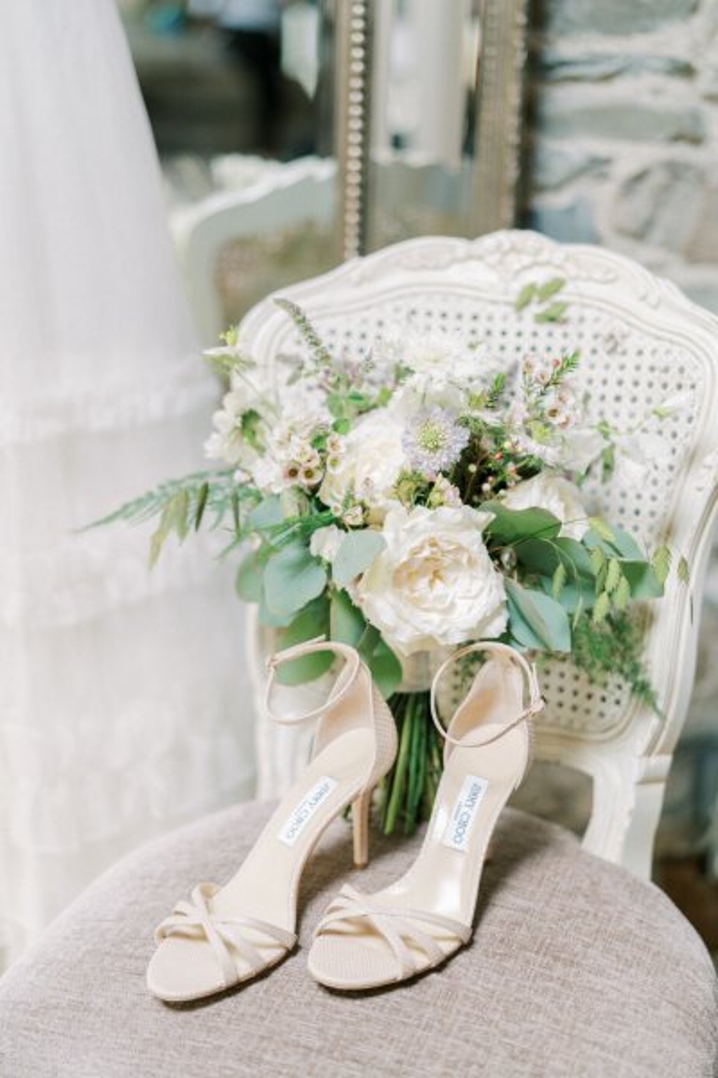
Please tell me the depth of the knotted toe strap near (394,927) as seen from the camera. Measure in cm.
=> ~100.5 centimetres
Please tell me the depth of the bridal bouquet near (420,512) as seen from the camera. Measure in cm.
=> ~102.2 centimetres
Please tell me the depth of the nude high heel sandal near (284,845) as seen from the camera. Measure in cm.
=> ~107.7 centimetres
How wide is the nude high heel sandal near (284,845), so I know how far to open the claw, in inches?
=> ~2.5 inches
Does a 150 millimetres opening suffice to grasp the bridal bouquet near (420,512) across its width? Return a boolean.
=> false
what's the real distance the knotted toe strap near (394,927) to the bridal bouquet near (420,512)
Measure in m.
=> ~0.240 metres
